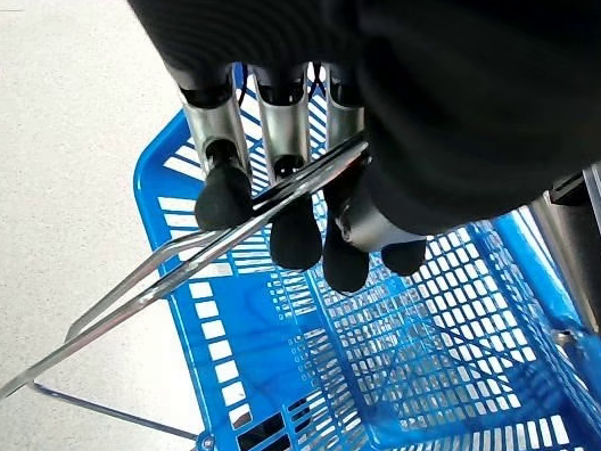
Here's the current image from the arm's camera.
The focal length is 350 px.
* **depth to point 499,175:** 6.3 centimetres
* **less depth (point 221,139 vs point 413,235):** point 413,235
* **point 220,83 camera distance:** 10.7 centimetres
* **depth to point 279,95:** 12.4 centimetres
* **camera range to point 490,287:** 36.6 centimetres
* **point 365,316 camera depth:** 42.6 centimetres
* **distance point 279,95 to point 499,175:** 8.2 centimetres
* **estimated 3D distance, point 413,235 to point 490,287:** 31.8 centimetres
